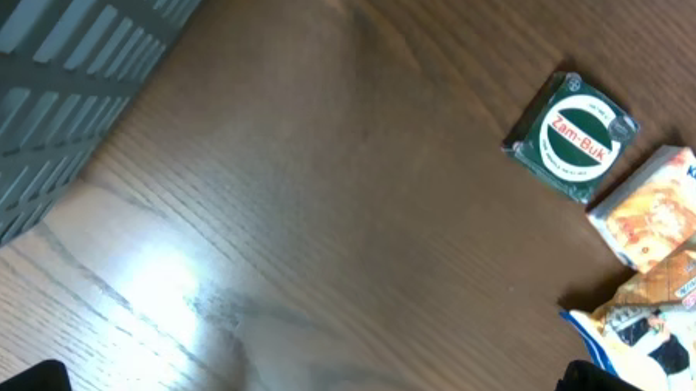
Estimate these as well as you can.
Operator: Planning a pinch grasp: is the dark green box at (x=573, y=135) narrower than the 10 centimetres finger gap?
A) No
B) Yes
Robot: B
